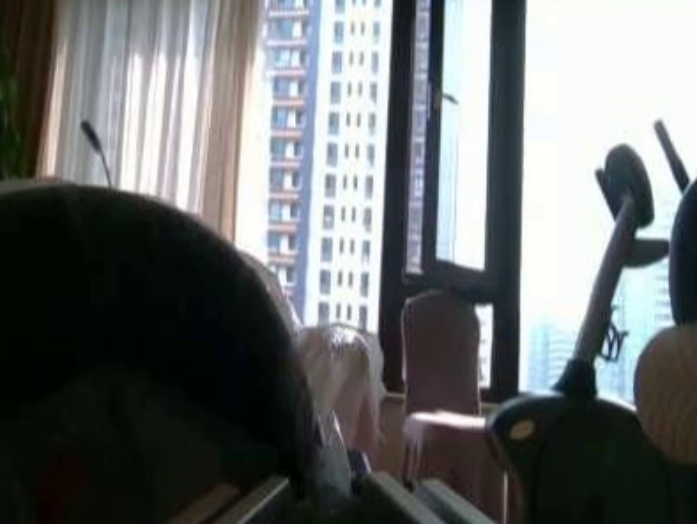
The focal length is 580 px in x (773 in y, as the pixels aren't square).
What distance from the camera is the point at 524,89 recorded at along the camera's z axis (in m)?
3.446

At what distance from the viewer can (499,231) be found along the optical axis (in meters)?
3.305

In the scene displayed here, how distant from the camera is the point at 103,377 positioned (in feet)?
0.709

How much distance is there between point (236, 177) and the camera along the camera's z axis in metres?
3.107

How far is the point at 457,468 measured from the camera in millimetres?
2464

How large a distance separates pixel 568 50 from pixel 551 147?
17.60 inches

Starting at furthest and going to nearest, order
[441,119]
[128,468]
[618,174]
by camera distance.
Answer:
[441,119]
[618,174]
[128,468]

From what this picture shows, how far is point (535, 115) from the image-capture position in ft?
11.241

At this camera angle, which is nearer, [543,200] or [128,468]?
[128,468]

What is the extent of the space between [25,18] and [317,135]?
1817 mm

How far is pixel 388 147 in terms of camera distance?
334.7 centimetres

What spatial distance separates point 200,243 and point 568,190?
3.396 metres

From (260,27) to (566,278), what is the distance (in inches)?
78.40

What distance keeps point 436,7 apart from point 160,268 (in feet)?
10.479

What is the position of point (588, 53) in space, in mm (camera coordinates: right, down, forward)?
(1343, -883, 3465)

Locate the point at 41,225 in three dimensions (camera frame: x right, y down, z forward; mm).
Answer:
(-112, -10, 198)

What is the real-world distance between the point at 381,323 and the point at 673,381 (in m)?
1.996

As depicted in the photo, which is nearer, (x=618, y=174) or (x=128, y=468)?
(x=128, y=468)

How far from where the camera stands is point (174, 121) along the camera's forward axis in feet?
10.578

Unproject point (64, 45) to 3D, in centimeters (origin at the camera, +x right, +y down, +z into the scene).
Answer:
(-170.4, -97.8, 328.6)

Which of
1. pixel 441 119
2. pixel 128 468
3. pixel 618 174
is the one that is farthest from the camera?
pixel 441 119

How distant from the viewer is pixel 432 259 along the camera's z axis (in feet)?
10.022
